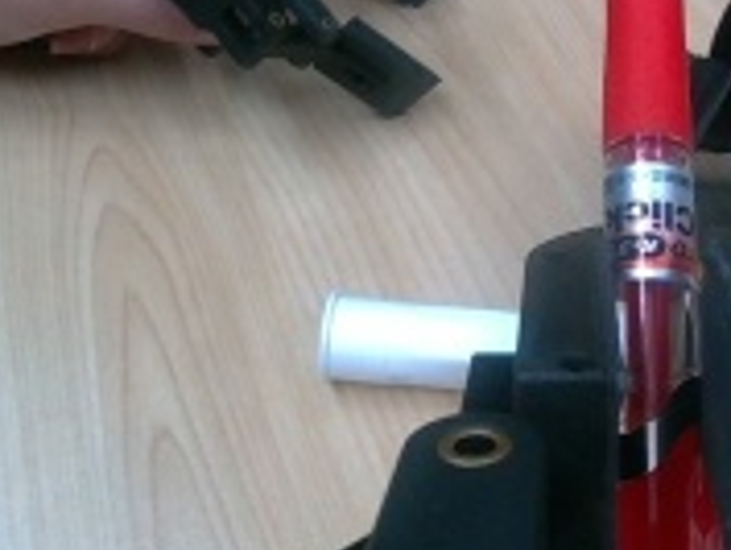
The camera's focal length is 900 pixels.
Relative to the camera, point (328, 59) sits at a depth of 12.2 inches.
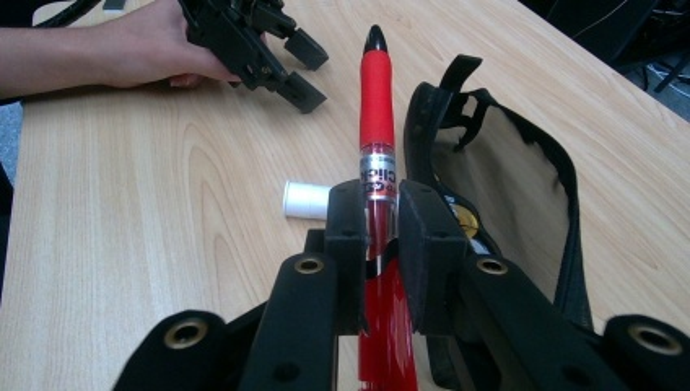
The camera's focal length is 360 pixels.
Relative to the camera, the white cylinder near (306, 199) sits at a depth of 9.6 inches.
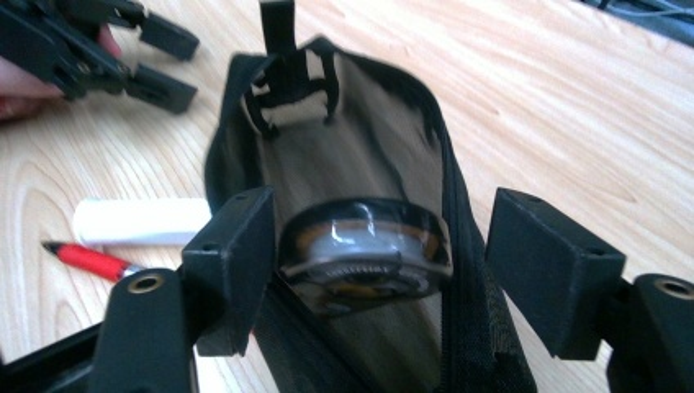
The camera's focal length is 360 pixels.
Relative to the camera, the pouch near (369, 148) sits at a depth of 8.6 inches.
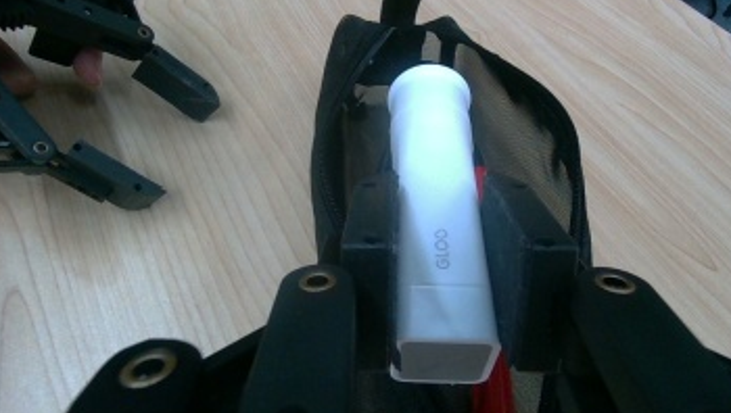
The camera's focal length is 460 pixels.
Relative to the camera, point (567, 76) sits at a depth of 11.3 inches.
